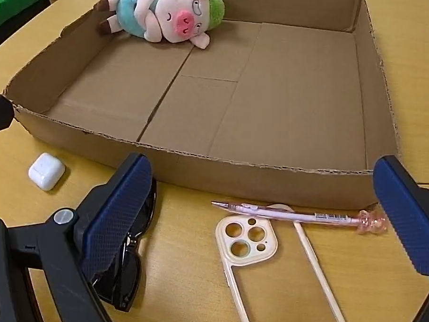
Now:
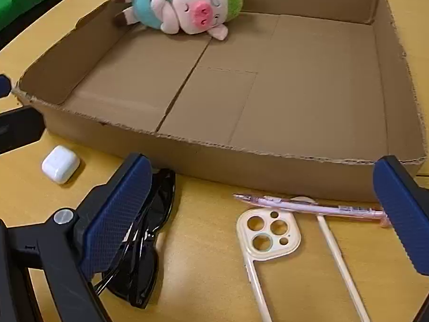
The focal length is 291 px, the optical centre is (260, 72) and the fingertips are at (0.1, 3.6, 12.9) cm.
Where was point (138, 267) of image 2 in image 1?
[121, 272]
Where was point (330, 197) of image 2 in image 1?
[306, 205]
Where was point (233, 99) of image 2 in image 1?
[213, 108]
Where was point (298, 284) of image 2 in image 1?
[276, 289]
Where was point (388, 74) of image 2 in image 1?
[367, 83]
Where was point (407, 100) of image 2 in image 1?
[383, 109]
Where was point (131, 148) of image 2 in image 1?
[117, 154]
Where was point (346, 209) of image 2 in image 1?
[322, 216]
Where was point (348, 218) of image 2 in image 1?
[324, 225]
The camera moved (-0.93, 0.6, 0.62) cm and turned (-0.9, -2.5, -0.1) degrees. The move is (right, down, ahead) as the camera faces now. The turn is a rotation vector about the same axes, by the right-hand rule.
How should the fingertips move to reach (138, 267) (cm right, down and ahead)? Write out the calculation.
Same point in image 1: (121, 272)
Lens distortion: too large to triangulate
Depth ≈ 18.6 cm
Right of the camera ≈ -10.1 cm
Down from the camera ≈ 16.2 cm
From the fingertips = (right, down, depth) − fingertips = (-10.1, 16.2, 18.6) − (0.1, 3.6, 12.9) = (-10.2, 12.6, 5.7) cm
Would closing now pinch that exact spot? no
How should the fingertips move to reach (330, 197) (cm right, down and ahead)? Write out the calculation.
Same point in image 1: (306, 205)
Lens distortion: too large to triangulate
Depth ≈ 23.8 cm
Right of the camera ≈ 6.3 cm
Down from the camera ≈ 11.1 cm
From the fingertips = (right, down, depth) − fingertips = (6.3, 11.1, 23.8) − (0.1, 3.6, 12.9) = (6.2, 7.5, 10.9) cm
Would closing now pinch that exact spot? no
